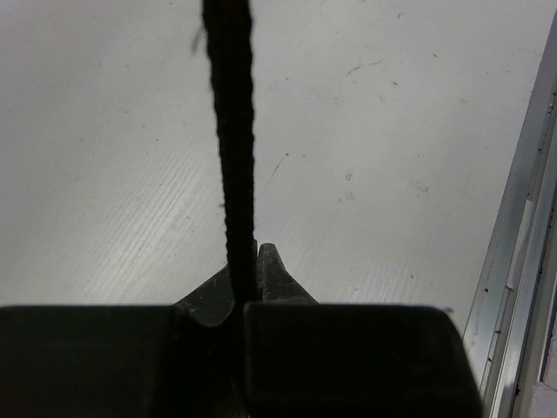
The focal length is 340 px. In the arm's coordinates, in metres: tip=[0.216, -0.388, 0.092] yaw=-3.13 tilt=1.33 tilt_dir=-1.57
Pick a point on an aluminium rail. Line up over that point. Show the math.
Aluminium rail: at (521, 262)
Where the gripper would land: (259, 289)
Gap right in the picture ≈ 0.178 m
Gap up in the picture ≈ 0.020 m
Picture right, in the arm's axes = (cos(yaw), sin(yaw)) = (cos(-3.13), sin(-3.13)) = (-1.000, -0.012)
Picture up, in the arm's axes = (-sin(yaw), cos(yaw)) = (0.012, -1.000)
Move = gap right · picture right + gap up · picture up = 0.178 · (-1.000, -0.012) + 0.020 · (0.012, -1.000) = (-0.178, -0.022) m
Goal = tip + move = (0.216, -0.388) + (-0.178, -0.022) = (0.038, -0.410) m
Distance to move = √((-0.178)² + (-0.022)²) = 0.179 m
Lined up before the move (within 0.02 m)? 0.179 ≥ 0.02, so no
